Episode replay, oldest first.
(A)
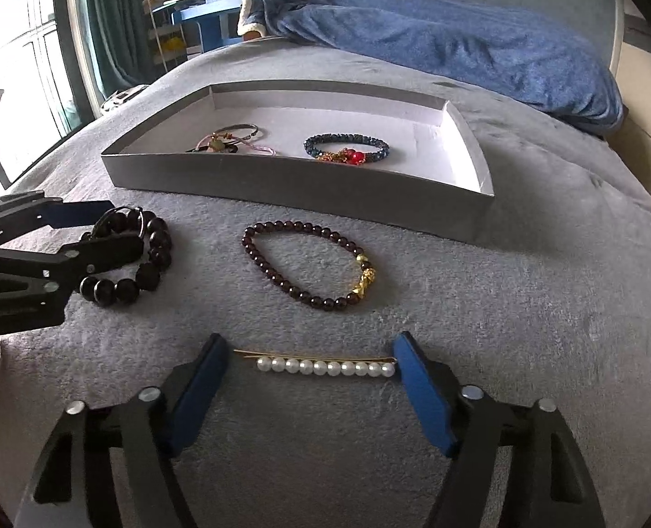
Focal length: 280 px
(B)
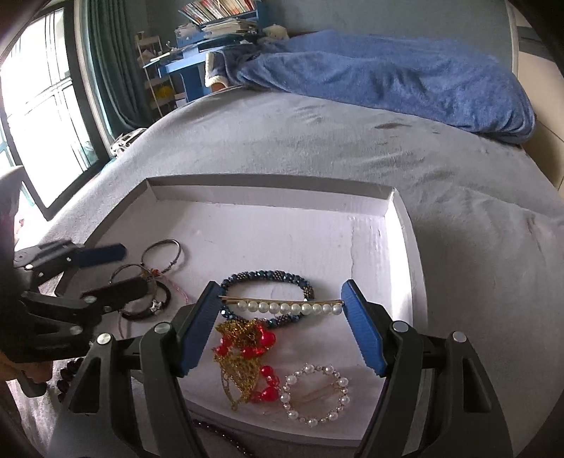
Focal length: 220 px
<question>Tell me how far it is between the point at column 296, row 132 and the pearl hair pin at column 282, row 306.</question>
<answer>About 34.9 cm</answer>
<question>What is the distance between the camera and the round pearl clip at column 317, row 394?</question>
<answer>About 9.6 cm</answer>
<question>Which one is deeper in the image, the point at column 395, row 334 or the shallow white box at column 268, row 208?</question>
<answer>The shallow white box at column 268, row 208</answer>
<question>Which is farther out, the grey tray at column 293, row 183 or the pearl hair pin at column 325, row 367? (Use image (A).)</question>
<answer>The grey tray</answer>
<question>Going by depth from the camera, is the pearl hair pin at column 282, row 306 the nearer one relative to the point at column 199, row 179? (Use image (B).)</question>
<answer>Yep</answer>
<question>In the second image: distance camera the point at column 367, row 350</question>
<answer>About 6.9 cm</answer>
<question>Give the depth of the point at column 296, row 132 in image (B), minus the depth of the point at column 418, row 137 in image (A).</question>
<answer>13.1 cm</answer>
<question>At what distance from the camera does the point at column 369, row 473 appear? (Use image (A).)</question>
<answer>About 7.9 cm</answer>
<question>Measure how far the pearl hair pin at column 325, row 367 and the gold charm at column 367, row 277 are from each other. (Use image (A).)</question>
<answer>About 4.8 cm</answer>
